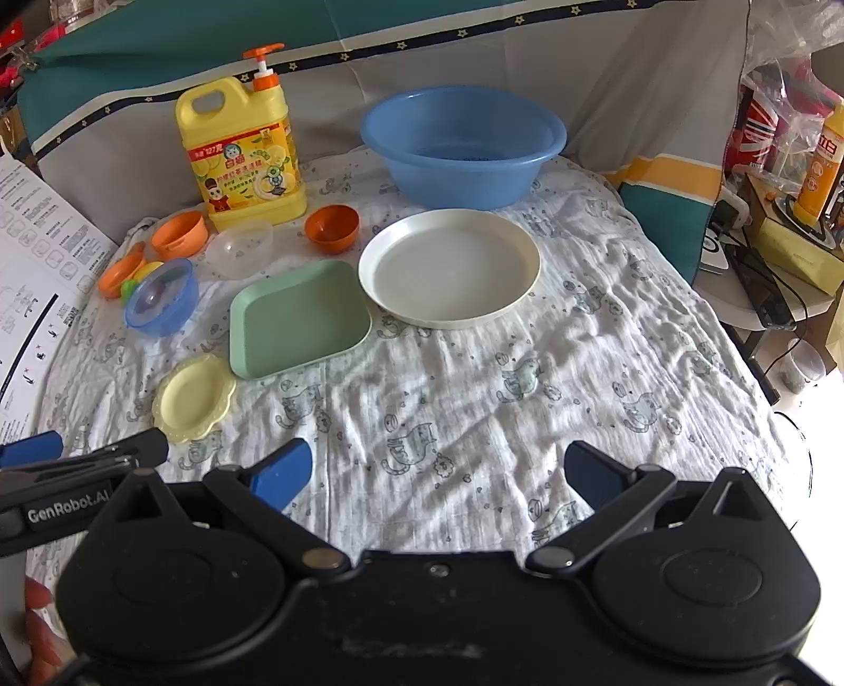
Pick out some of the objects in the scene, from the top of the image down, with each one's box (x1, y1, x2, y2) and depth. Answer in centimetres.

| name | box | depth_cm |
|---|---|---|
| yellow detergent bottle | [176, 43, 306, 231] | 41.3 |
| blue translucent bowl | [361, 86, 567, 210] | 57.9 |
| orange bowl | [304, 205, 359, 254] | 45.5 |
| white round tray | [358, 209, 541, 329] | 41.2 |
| orange bowl | [150, 211, 208, 262] | 44.8 |
| clear plastic bowl | [205, 220, 275, 280] | 45.7 |
| orange bowl | [98, 241, 146, 299] | 44.9 |
| black smartphone | [723, 244, 796, 330] | 43.3 |
| blue translucent bowl | [124, 259, 198, 337] | 40.0 |
| green rectangular tray | [229, 260, 372, 380] | 38.3 |
| yellow scalloped plate | [152, 354, 236, 444] | 32.1 |

